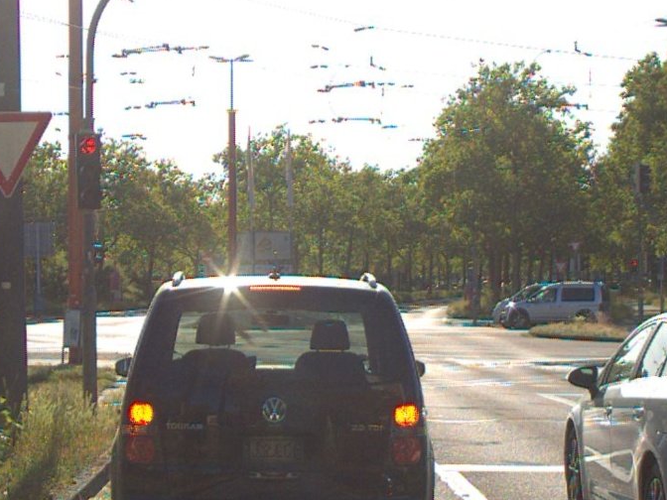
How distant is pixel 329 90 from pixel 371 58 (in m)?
6.24

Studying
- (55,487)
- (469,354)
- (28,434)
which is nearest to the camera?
(55,487)

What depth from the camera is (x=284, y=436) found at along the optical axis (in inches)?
316

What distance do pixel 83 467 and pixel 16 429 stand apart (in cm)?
63

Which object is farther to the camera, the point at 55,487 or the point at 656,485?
the point at 55,487

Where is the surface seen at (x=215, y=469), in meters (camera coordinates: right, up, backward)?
(-0.59, -1.06, -8.04)

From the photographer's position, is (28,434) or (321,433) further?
(28,434)

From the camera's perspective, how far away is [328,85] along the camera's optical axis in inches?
1207

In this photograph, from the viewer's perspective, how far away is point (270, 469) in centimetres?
777

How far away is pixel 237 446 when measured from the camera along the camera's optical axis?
801 cm

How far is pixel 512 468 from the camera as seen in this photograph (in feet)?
48.0

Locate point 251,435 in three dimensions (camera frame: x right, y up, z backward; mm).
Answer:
(-413, -889, -8025)

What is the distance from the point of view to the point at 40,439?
1355 cm

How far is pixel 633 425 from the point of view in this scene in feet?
32.4

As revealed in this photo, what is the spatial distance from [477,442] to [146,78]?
24.7m

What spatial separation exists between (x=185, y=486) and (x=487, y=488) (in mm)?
5352

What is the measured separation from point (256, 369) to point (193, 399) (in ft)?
6.45

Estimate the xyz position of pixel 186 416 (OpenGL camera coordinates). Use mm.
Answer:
(-728, -783, -7887)

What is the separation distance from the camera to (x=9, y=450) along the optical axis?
12020mm

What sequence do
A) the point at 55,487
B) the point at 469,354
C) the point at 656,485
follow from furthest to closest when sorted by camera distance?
the point at 469,354 → the point at 55,487 → the point at 656,485

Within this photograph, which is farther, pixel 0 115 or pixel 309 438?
pixel 0 115

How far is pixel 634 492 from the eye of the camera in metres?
10.1

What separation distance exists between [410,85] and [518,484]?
28.0 meters
